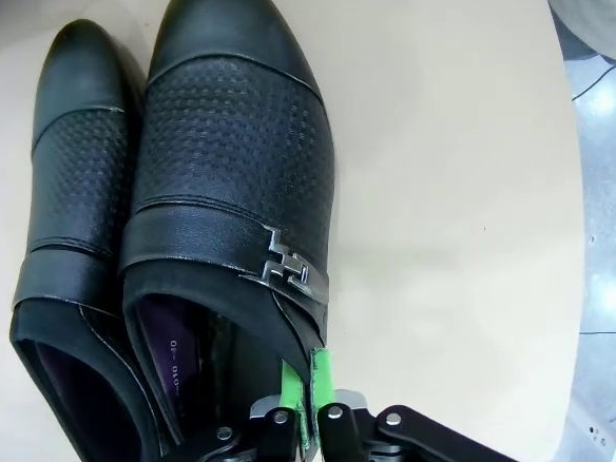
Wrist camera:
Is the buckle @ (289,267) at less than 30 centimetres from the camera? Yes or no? Yes.
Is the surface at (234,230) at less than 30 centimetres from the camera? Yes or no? Yes.
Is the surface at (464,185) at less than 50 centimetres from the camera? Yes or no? Yes.
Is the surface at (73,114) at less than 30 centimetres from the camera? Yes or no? Yes.
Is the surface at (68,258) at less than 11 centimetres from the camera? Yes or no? No.
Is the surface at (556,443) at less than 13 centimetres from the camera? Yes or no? No.
